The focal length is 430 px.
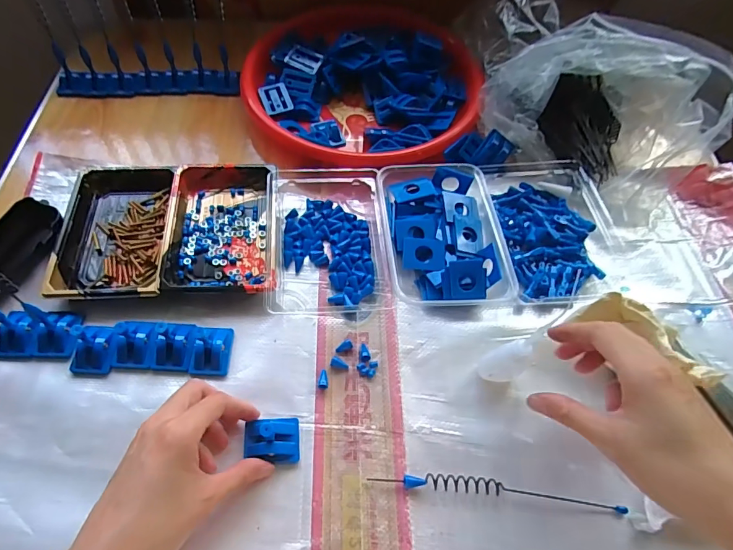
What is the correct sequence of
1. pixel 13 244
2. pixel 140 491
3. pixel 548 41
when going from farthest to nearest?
pixel 548 41 → pixel 13 244 → pixel 140 491

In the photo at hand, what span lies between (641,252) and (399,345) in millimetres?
284

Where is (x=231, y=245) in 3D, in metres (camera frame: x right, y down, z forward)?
(-0.142, -0.031, 0.443)

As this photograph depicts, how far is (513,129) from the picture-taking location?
53.4 centimetres

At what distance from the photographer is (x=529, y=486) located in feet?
1.205

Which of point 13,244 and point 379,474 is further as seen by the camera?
point 13,244

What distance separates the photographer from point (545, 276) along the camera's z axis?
0.446 metres

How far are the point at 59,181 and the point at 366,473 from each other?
467 mm

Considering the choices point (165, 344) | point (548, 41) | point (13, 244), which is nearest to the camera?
point (165, 344)

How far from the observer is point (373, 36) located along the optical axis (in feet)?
1.959

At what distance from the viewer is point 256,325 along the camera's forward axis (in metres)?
0.403

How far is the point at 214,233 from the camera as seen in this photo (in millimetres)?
446

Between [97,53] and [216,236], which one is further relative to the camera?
[97,53]

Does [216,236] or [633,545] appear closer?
[633,545]

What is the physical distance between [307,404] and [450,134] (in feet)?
1.126

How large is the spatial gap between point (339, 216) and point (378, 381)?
18.5cm

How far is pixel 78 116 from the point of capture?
52.7 centimetres

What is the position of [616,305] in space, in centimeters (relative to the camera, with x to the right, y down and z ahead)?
(20.9, 2.6, 39.1)

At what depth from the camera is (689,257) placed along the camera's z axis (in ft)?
1.625

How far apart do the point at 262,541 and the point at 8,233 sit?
386mm

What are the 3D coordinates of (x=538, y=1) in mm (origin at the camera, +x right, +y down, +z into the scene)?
(198, -319, 529)

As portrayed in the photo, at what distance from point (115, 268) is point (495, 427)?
387 millimetres

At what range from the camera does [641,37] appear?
49.6 cm
